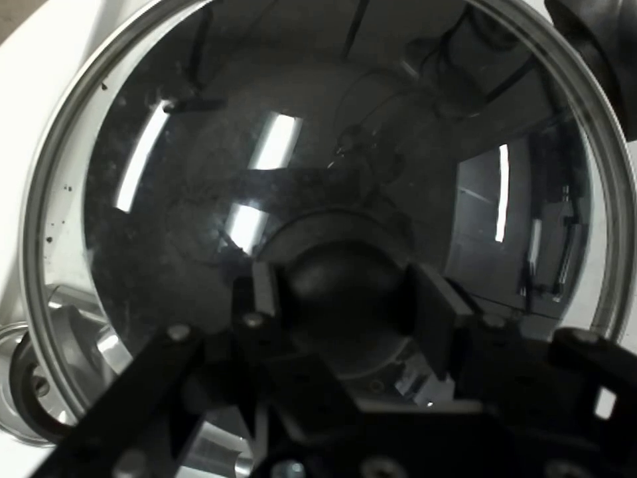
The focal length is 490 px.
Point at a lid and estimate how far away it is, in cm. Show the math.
Pixel: (277, 127)
Edge pixels: (23, 223), (621, 134)
Size in pixels = sqrt((621 - 23)**2 + (223 - 134)**2) = 605 px
Physical size ~ 25.0 cm
Distance from the camera = focal length * physical size / size in pixels = 490 * 25.0 / 605 = 20.2 cm
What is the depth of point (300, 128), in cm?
19.9
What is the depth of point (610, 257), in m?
0.209
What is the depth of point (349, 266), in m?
0.158
